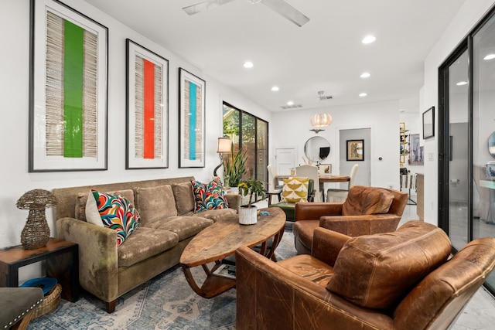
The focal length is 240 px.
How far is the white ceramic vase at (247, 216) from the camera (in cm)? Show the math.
Opposite edges: (247, 205), (247, 225)
True size ≈ 19.5 cm
Size in the image = 225 - 205 = 20 px
Distance from the camera = focal length * true size / size in the image = 240 * 19.5 / 20 = 234.0 cm
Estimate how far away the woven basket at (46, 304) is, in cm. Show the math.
Opposite edges: (59, 283), (31, 319)
True size ≈ 33.1 cm
Size in the image = sqrt((59 - 31)^2 + (319 - 283)^2) = 46 px
Distance from the camera = focal length * true size / size in the image = 240 * 33.1 / 46 = 172.7 cm
